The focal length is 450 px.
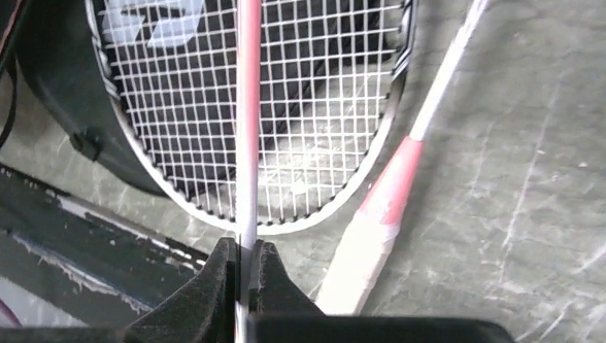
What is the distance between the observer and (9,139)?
1.220 feet

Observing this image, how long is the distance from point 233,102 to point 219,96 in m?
0.011

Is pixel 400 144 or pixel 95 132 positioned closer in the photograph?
pixel 400 144

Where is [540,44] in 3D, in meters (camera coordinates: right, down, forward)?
(0.106, -0.057, 0.210)

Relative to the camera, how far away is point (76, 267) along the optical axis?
1.224ft

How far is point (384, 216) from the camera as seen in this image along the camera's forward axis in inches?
8.83

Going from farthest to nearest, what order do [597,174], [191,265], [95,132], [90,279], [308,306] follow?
[90,279], [191,265], [95,132], [597,174], [308,306]

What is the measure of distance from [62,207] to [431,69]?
311 mm

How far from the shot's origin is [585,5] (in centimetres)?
20.1

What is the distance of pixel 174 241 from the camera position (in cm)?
32.6

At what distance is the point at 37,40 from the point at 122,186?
11.7 centimetres

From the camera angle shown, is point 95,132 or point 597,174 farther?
point 95,132

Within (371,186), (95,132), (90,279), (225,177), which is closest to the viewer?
(371,186)

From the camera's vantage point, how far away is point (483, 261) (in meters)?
0.243

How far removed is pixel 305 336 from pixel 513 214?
0.743 ft

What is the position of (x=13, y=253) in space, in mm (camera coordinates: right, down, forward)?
(-279, 79, 406)

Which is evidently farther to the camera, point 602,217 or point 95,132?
point 95,132

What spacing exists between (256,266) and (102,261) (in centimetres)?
29.8

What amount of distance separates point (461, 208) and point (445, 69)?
0.078 metres

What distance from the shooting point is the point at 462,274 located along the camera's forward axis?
0.249 metres

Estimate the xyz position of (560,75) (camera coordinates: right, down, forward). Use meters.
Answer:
(0.115, -0.043, 0.211)

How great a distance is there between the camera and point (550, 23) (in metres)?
0.207

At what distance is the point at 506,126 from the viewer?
0.734ft
